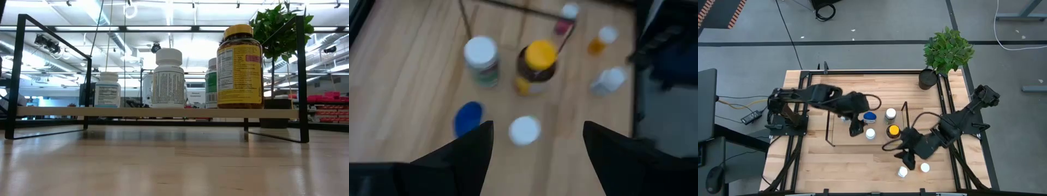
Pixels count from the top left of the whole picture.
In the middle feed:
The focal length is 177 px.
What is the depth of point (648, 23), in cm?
49.4
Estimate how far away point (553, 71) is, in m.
0.30
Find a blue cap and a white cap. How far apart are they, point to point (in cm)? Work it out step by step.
Blue cap: at (468, 119), depth ≈ 27.6 cm
White cap: at (524, 130), depth ≈ 28.3 cm
Gap in the image plane ≈ 9.0 cm
Depth gap = 28.3 - 27.6 = 0.7 cm
Total distance = √(gap in the image plane² + depth gap²) = √(9.0² + 0.7²) = 9.0 cm
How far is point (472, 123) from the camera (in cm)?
27.6
